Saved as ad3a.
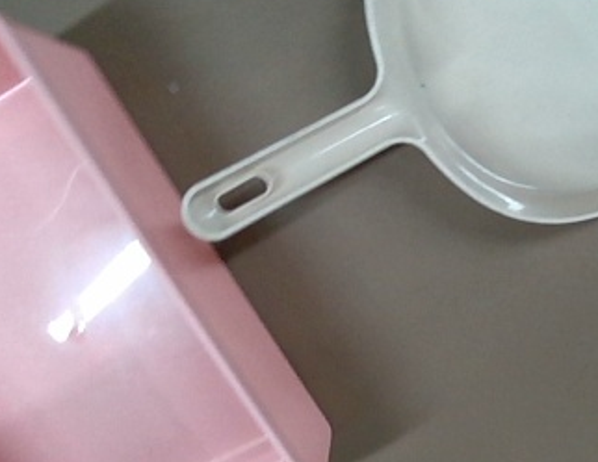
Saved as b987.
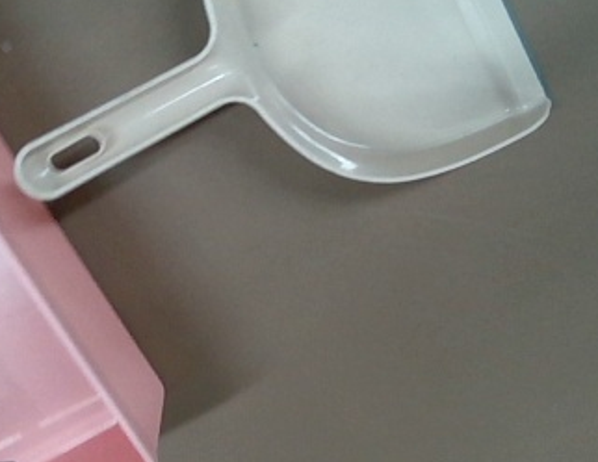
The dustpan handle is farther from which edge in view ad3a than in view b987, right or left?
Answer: left
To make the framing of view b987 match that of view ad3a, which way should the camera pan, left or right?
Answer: left
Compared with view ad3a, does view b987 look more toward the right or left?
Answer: right
